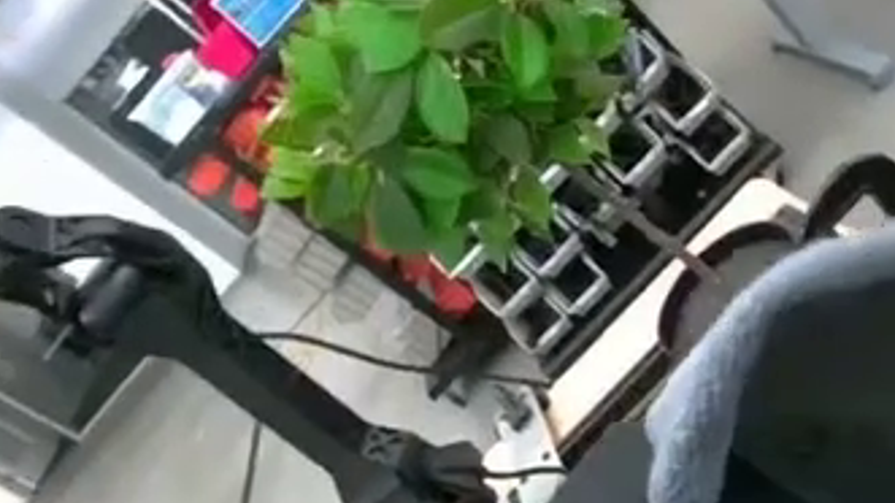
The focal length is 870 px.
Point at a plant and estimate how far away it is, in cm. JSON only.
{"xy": [447, 82], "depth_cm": 41.2}
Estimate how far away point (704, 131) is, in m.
2.364
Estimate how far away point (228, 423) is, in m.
4.556
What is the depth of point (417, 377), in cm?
334.4
